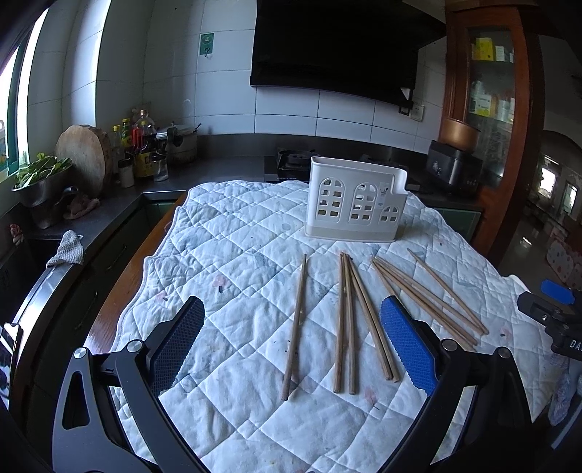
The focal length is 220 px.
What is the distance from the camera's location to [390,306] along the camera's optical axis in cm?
9.4

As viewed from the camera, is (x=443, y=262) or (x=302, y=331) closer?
(x=302, y=331)

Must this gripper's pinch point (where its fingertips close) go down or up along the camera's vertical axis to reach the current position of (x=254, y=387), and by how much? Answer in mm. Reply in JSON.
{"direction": "down", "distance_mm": 114}

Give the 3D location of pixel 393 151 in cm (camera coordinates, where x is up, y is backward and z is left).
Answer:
(50.3, -118.3, -59.3)

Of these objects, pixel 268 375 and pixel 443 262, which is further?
pixel 443 262

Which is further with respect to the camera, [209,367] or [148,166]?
[148,166]

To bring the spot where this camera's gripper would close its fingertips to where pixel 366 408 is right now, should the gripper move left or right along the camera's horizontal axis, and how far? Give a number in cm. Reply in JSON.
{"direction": "right", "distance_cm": 7.1}

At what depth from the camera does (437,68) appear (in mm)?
906

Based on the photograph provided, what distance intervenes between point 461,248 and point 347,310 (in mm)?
377

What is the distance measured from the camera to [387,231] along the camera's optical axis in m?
0.422

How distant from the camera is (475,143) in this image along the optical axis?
2.560 ft

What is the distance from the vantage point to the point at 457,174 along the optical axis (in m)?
0.834

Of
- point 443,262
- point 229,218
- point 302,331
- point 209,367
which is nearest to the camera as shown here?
point 209,367

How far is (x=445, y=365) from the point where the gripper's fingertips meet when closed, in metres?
0.094

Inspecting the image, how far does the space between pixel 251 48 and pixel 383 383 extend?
4.294 ft

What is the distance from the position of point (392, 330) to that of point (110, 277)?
66.7cm

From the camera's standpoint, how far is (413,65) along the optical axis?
83.8 centimetres

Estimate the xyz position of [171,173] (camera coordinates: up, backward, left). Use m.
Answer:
(0.257, -0.814, 0.509)

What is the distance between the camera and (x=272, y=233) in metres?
0.430

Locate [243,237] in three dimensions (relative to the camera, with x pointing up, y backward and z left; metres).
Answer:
(-0.004, -0.409, 0.093)

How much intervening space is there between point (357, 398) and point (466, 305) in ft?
0.834

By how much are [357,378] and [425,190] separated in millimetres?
918

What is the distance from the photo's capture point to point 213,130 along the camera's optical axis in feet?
3.416

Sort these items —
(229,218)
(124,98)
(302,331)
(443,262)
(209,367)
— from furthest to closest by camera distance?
(124,98), (229,218), (443,262), (302,331), (209,367)

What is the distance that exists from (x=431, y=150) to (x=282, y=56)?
2.930 ft

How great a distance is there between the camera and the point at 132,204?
582mm

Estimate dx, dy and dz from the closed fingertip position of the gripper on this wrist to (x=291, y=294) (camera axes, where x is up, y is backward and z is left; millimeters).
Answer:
(-46, -167, 2)
